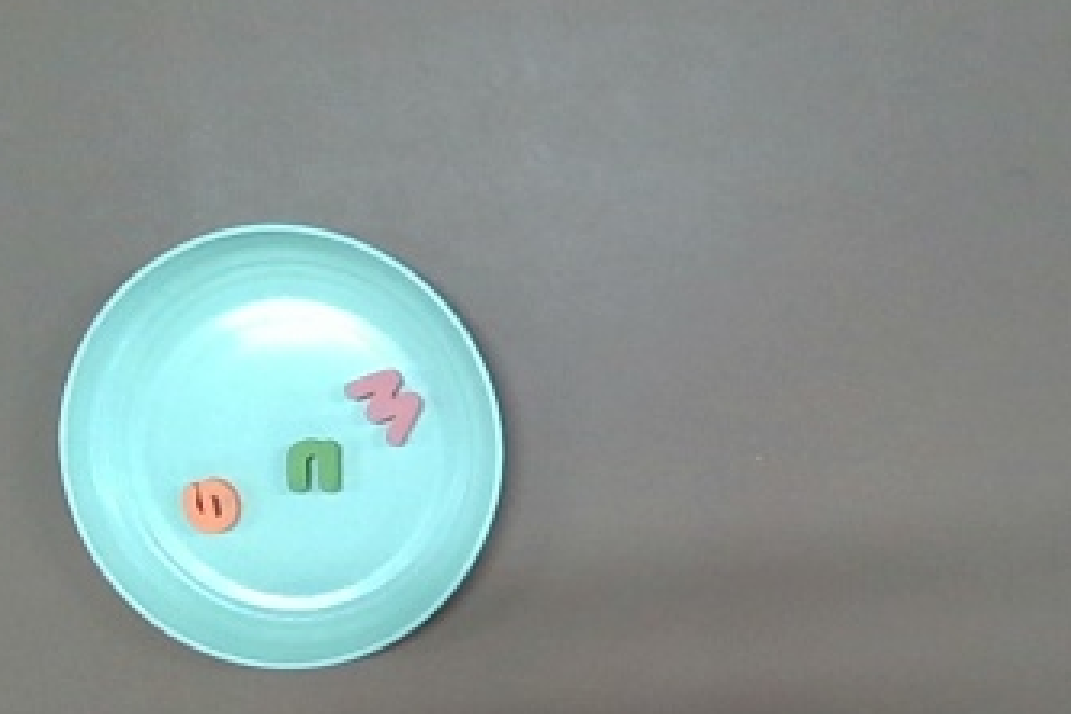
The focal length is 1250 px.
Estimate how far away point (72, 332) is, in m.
0.574
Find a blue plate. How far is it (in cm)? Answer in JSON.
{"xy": [278, 413], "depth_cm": 57.1}
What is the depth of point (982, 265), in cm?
54.8
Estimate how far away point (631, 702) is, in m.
0.587
